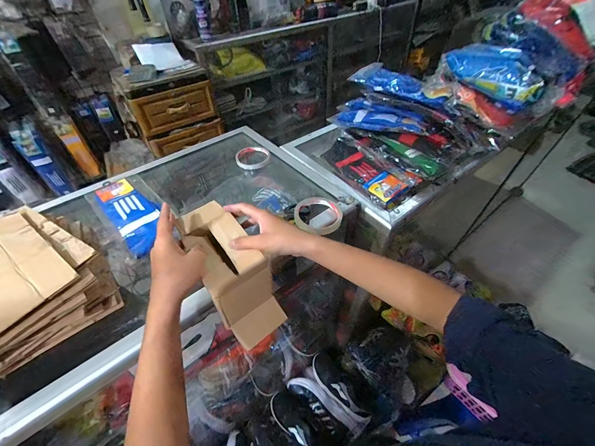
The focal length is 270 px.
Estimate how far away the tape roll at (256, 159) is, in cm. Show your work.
Opposite edges: (235, 158), (269, 158)
Physical size across the view: about 8.7 cm
Size in the image = 269 - 235 = 34 px
Depth = focal length * physical size / size in the image = 270 * 8.7 / 34 = 69.1 cm
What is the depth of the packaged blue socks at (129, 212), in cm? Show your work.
Opposite edges: (94, 190), (147, 255)
Physical size across the view: about 16.8 cm
Size in the image = sqrt((147 - 94)^2 + (255 - 190)^2) = 84 px
Depth = focal length * physical size / size in the image = 270 * 16.8 / 84 = 54.0 cm
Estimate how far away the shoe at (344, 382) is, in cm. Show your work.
Opposite edges: (313, 357), (371, 418)
Physical size across the view: about 30.2 cm
Size in the image = sqrt((371 - 313)^2 + (418 - 357)^2) = 84 px
Depth = focal length * physical size / size in the image = 270 * 30.2 / 84 = 97.1 cm
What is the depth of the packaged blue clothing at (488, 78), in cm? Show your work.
Opposite edges: (446, 52), (535, 102)
Physical size across the view: about 27.9 cm
Size in the image = sqrt((535 - 446)^2 + (102 - 52)^2) = 102 px
Depth = focal length * physical size / size in the image = 270 * 27.9 / 102 = 73.9 cm
